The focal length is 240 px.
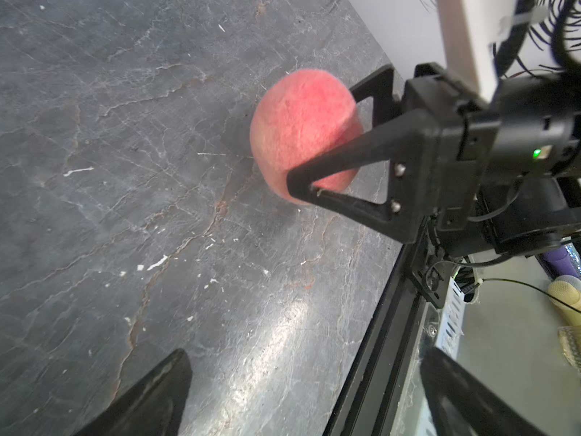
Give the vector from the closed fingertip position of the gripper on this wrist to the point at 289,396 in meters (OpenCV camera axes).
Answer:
(-0.006, 0.077, 0.091)

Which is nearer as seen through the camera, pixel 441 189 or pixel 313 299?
pixel 441 189

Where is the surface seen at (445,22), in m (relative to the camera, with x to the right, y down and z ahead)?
(0.078, -0.092, 0.118)

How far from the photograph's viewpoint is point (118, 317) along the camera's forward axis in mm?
153

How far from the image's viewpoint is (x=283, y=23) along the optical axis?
0.336m

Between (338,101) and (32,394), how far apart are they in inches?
8.43

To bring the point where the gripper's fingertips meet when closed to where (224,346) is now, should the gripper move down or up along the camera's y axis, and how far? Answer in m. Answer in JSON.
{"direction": "down", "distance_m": 0.034}

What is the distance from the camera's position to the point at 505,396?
1.037 ft

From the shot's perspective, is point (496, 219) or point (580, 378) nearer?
point (496, 219)

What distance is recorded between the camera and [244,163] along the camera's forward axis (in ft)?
0.764

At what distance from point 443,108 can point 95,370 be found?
221mm

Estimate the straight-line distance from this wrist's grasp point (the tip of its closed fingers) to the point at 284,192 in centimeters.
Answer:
9.6

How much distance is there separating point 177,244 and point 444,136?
6.94 inches

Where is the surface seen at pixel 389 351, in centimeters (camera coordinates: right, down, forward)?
(10.3, 13.0, 24.6)

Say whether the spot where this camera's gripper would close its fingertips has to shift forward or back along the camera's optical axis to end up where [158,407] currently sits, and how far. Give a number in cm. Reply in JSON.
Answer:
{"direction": "back", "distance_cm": 1.8}

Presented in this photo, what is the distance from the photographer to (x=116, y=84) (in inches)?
7.81

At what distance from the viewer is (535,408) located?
0.344 m

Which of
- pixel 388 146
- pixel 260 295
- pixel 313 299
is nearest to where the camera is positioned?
pixel 388 146

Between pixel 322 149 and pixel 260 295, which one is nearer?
pixel 322 149

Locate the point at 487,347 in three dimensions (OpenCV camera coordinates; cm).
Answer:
(28.4, 17.4, 33.0)

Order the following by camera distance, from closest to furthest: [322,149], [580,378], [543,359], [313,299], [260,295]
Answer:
1. [322,149]
2. [260,295]
3. [313,299]
4. [543,359]
5. [580,378]

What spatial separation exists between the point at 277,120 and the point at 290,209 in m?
0.112

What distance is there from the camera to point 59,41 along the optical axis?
0.617ft

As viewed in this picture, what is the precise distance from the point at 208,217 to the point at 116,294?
75 mm

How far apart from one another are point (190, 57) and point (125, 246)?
179 millimetres

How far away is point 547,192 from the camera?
0.223 meters

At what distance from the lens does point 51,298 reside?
143 millimetres
